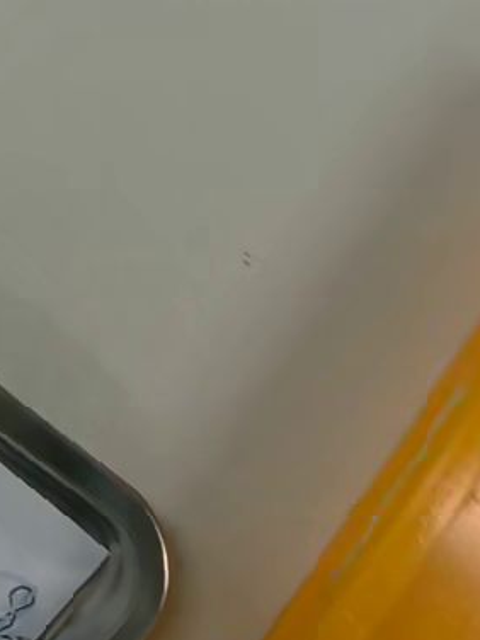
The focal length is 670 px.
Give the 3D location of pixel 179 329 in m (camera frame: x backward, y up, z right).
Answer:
(-0.260, -0.004, -0.023)

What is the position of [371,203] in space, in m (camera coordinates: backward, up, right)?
(-0.280, 0.045, 0.051)

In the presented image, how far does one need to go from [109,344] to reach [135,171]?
6.6 centimetres

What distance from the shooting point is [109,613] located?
22.8 centimetres

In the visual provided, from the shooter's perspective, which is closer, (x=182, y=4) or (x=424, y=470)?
(x=424, y=470)

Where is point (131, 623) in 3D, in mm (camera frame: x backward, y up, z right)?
(-216, -104, -36)

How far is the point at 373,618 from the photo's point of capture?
0.199m

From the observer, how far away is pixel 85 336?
25.2cm

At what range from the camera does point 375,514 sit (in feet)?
0.774

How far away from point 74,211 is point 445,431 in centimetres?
15.3

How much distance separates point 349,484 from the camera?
0.882 feet

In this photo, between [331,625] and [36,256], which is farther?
[36,256]

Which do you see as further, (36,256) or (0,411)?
(36,256)

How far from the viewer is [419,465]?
0.211 metres

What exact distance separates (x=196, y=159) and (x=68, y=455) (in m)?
0.122

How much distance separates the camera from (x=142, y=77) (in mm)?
264

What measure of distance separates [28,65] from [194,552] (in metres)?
0.195

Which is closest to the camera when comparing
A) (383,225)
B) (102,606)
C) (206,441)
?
(102,606)

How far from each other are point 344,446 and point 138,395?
0.084 m

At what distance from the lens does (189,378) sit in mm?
259

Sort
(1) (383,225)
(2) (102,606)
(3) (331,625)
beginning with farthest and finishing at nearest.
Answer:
1. (1) (383,225)
2. (2) (102,606)
3. (3) (331,625)

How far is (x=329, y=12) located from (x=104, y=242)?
12.6 cm

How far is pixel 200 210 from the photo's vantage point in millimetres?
265
